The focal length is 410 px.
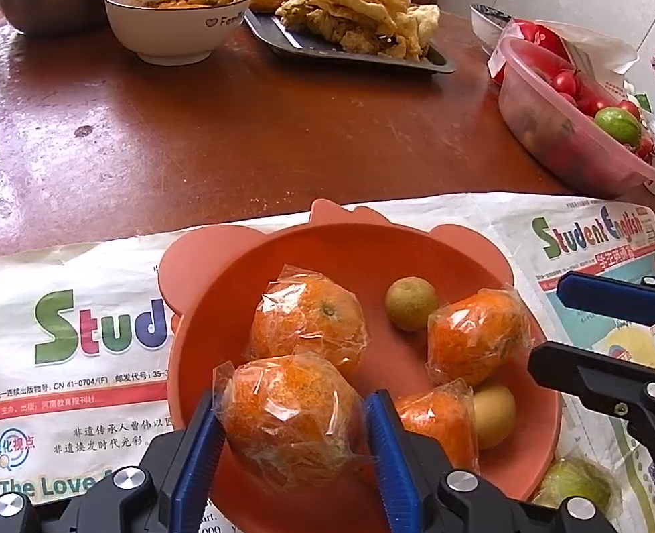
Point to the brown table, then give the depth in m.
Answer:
(161, 145), 0.220 m

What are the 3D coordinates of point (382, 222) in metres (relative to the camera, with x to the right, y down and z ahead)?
(0.024, -0.020, 0.183)

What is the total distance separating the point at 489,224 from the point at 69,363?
0.24 meters

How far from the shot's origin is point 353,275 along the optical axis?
180 mm

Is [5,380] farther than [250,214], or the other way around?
[250,214]

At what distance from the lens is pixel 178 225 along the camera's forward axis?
0.19m

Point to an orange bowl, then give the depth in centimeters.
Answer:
(341, 252), 17.8 centimeters

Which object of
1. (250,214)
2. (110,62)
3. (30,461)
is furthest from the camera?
(110,62)

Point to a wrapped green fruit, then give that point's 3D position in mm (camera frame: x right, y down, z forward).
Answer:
(572, 483), at (94, 77, 119)

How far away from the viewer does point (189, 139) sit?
8.97 inches

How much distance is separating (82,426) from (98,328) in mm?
39

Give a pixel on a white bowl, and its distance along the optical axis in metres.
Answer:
[177, 24], 0.233 metres

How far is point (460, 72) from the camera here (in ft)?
1.38

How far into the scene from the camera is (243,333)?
14.6 centimetres

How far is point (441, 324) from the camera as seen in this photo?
149mm

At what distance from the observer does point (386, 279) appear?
18.5 cm

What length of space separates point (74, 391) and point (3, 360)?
0.116ft

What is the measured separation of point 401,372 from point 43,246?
0.17 metres

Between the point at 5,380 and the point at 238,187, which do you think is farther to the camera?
the point at 238,187

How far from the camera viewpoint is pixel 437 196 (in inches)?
10.06

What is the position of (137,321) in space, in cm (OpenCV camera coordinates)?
(-7.3, 2.0, 14.7)
